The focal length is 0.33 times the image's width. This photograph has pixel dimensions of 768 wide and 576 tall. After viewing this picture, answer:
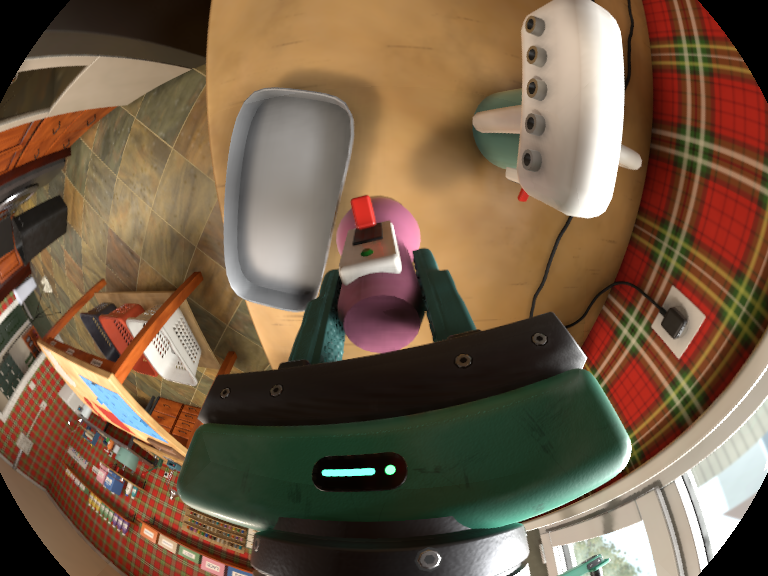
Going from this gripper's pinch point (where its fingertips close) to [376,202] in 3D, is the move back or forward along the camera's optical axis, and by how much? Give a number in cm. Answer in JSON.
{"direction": "forward", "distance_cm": 2.4}

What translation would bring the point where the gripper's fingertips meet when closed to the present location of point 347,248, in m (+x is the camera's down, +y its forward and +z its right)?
(-0.011, -0.025, -0.016)

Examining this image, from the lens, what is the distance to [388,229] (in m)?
0.14

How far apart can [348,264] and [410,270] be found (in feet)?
0.10

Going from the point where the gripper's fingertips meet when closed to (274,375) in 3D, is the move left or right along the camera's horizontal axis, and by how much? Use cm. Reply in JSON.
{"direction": "left", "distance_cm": 3.0}

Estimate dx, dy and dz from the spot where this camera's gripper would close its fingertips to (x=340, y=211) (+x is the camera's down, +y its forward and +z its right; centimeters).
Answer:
(-8.0, 13.4, -4.8)

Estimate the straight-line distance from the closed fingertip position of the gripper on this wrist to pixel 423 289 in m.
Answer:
0.05

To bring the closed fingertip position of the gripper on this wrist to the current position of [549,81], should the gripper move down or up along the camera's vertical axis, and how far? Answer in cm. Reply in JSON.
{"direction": "up", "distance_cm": 6.1}

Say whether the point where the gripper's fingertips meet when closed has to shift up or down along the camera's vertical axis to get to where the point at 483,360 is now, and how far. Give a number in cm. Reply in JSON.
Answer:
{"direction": "down", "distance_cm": 2.6}

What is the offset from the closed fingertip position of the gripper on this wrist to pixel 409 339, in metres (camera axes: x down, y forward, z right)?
(0.033, -0.035, 0.014)

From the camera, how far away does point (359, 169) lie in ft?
0.85

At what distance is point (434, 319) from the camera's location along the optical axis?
9.2cm

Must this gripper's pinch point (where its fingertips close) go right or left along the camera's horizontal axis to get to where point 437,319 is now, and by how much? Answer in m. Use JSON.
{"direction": "right", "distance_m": 0.022}

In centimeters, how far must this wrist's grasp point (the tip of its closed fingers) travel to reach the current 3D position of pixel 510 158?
16.7

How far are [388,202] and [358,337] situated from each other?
10.6cm

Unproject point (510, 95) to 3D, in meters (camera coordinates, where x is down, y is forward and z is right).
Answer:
(-0.172, 0.164, 0.113)

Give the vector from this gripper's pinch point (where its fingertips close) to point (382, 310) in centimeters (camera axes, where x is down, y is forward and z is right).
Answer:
(1.8, -4.5, 0.2)

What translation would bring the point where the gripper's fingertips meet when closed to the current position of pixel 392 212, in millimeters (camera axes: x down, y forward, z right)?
(-43, 19, 8)

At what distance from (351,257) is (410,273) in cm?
2.9

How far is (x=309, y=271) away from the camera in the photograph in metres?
0.33
